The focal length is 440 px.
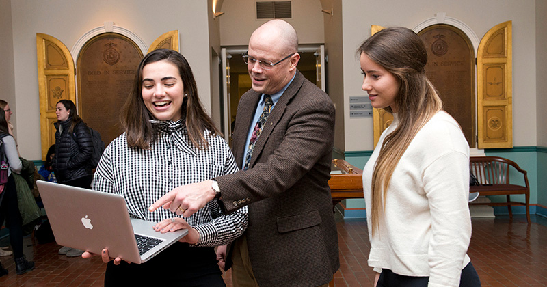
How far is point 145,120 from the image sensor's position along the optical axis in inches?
70.0

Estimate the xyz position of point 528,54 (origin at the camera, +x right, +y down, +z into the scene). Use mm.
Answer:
(4079, -1429, 7008)

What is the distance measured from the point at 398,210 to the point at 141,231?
0.88 metres

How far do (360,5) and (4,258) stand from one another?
613 cm

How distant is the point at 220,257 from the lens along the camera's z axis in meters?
2.35

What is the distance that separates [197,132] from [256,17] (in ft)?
27.4

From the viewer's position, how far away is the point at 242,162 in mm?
2105

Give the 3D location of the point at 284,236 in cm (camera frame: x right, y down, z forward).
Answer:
(5, 40, 190)

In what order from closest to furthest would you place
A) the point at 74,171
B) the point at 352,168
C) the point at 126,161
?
the point at 126,161, the point at 352,168, the point at 74,171

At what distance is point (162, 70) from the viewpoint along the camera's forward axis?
1.76 m

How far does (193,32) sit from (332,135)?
5.63 m

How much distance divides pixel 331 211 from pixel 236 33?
8174 millimetres

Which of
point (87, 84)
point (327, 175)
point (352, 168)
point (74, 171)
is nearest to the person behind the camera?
point (327, 175)

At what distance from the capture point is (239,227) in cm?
183

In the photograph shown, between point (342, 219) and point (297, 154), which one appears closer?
point (297, 154)

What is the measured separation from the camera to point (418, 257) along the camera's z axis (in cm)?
141

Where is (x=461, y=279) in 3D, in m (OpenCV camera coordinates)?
(0.62, 0.45, 1.45)

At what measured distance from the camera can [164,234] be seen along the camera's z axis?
1483 millimetres

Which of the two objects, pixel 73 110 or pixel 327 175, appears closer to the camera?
pixel 327 175

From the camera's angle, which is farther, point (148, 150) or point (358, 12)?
point (358, 12)

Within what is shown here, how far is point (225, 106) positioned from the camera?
341 inches

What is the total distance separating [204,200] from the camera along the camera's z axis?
1491mm

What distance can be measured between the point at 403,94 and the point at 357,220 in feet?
19.1
